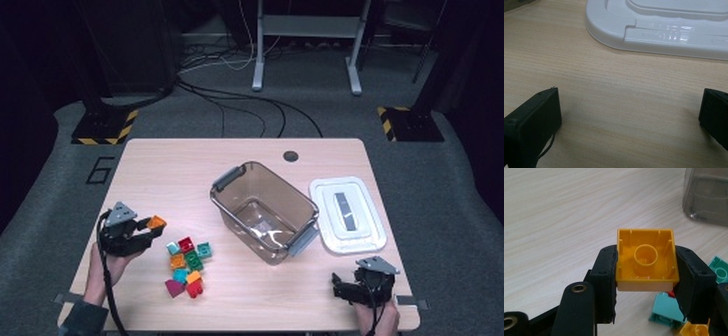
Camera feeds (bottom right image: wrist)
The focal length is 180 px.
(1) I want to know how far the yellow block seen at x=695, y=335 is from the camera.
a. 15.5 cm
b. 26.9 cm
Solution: a. 15.5 cm
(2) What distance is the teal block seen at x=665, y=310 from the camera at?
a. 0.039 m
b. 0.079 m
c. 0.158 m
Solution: c. 0.158 m
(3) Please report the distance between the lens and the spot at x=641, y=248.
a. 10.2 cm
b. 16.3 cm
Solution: a. 10.2 cm
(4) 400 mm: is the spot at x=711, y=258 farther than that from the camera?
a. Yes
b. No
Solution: b. No
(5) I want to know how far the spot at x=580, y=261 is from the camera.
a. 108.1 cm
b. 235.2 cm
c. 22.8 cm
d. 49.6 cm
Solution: c. 22.8 cm
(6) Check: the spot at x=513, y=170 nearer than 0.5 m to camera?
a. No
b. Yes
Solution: b. Yes
